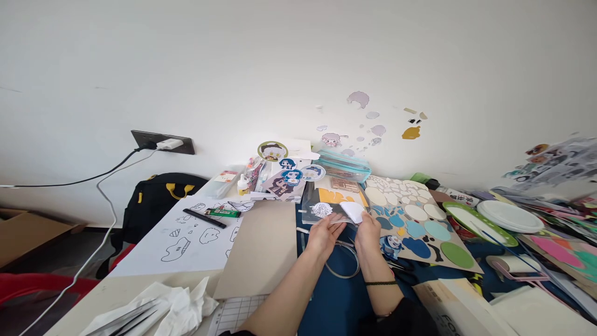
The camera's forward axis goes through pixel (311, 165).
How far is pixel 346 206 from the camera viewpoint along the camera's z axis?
398 millimetres

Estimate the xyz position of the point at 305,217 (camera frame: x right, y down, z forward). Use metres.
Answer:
(-0.015, 0.172, 0.369)

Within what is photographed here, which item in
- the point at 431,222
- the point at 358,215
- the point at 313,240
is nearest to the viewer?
the point at 313,240

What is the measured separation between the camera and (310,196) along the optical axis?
1.437 feet

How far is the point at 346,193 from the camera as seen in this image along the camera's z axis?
18.32 inches

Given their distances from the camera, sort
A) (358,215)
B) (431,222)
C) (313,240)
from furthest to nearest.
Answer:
(431,222) > (358,215) > (313,240)

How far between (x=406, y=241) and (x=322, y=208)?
253 mm

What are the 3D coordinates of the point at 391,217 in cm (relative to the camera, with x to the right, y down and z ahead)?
(24.6, 21.1, 45.2)

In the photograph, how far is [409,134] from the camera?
21.37 inches

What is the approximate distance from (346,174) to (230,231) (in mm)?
399

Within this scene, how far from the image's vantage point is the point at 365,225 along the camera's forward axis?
328 mm

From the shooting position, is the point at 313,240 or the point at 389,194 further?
the point at 389,194

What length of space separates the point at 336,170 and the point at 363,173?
9.7 cm

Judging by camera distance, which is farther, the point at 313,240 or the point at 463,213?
the point at 463,213

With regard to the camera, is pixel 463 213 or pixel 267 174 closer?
pixel 267 174

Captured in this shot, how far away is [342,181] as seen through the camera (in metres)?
0.504

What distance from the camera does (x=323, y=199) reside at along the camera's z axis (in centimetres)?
42.2

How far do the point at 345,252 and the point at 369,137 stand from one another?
472mm

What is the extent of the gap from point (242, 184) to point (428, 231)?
0.574m

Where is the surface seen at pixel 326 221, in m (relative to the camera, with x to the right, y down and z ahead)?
(0.037, 0.181, 0.360)

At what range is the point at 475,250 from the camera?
1.473 ft

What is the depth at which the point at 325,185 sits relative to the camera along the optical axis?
0.475 m

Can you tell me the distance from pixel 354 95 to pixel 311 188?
0.394 meters
